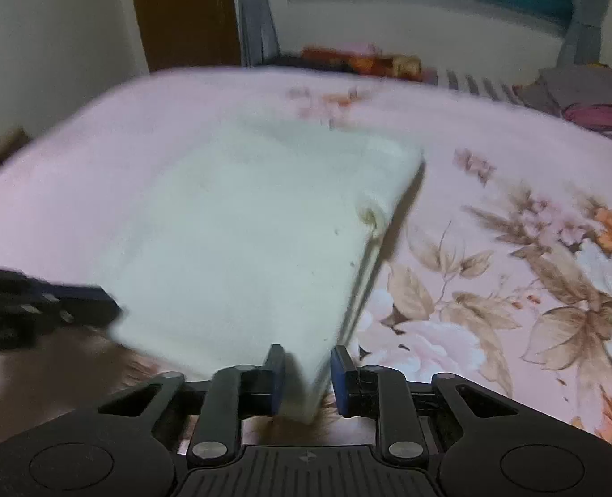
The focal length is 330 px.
[INFO] the spot at (113, 480) to the spot at (228, 493) straight line (cm): 2
[INFO] the spot at (433, 88) to the spot at (85, 36) straight line (cm): 229
[INFO] the spot at (378, 259) to the spot at (107, 59) straight line (cm): 251
[INFO] farther of the spot at (378, 259) and the spot at (228, 493): spot at (378, 259)
[INFO] the spot at (85, 36)/the spot at (259, 78) farther from lens: spot at (85, 36)
[INFO] the spot at (113, 480) camera depth (cm): 4
[INFO] far object the spot at (433, 88) vs the spot at (107, 59): spot at (107, 59)
